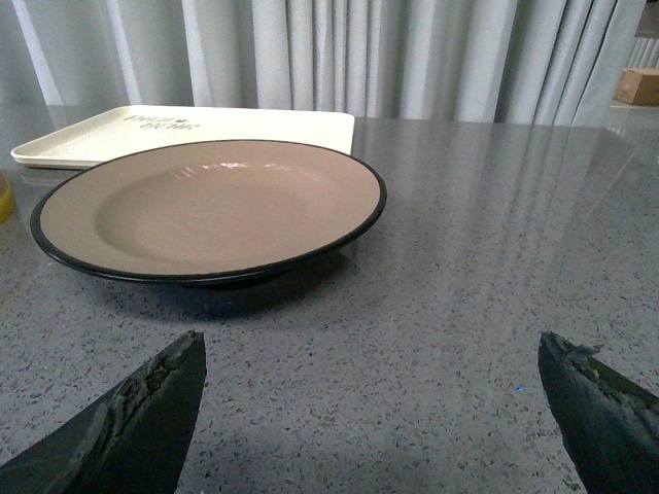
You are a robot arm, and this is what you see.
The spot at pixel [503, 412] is 0.0 centimetres above the table.
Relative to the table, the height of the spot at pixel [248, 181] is 2.6 centimetres.
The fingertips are 8.4 centimetres off the table.
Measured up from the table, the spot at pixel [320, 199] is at 2.7 centimetres.
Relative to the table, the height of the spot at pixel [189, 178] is 3.0 centimetres.
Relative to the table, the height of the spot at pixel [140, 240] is 1.8 centimetres.
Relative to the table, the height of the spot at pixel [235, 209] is 1.9 centimetres.
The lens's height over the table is 15.4 centimetres.
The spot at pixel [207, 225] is 1.7 centimetres above the table.
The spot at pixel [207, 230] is 1.6 centimetres above the table.
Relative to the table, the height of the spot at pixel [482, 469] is 0.0 centimetres.
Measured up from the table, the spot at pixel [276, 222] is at 1.7 centimetres.
